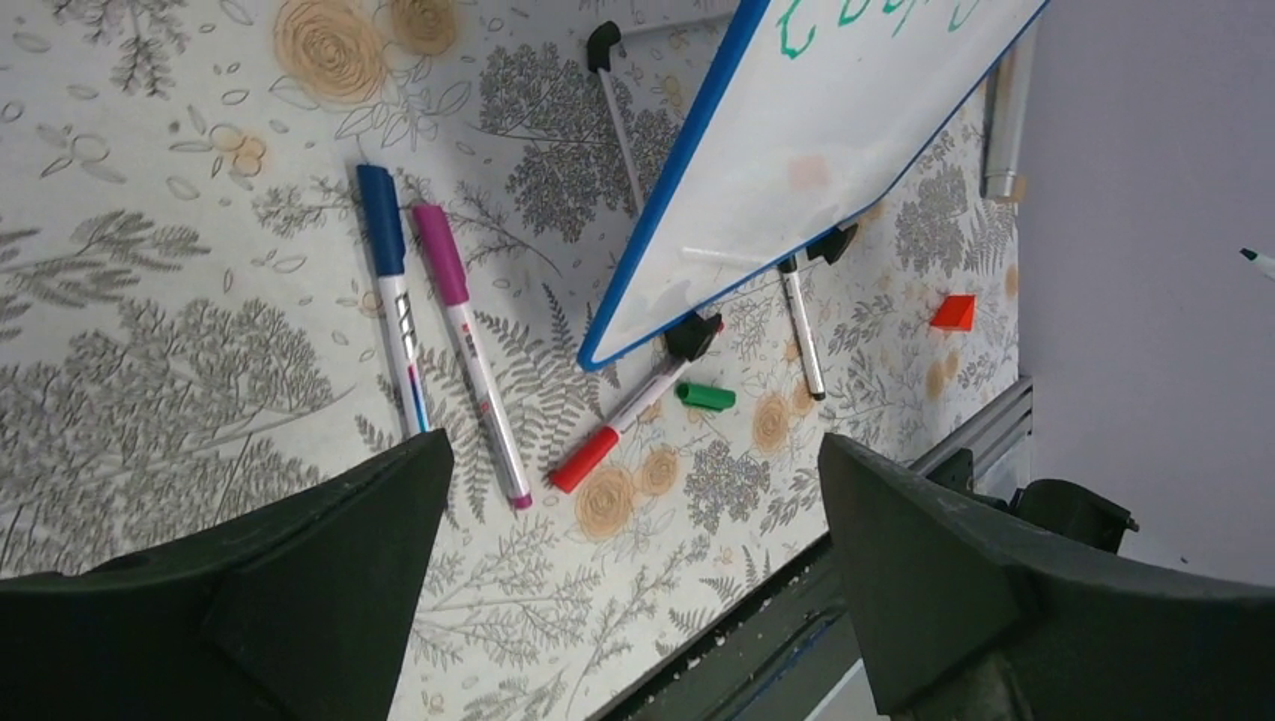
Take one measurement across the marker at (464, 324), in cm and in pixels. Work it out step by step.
Actual size ~ 14.1 cm
Edge pixels: (425, 204), (524, 508)
Size in the image = sqrt((524 - 425)**2 + (508 - 204)**2) = 320 px
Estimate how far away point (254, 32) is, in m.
0.220
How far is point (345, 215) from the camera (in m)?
0.244
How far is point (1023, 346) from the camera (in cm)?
80.5
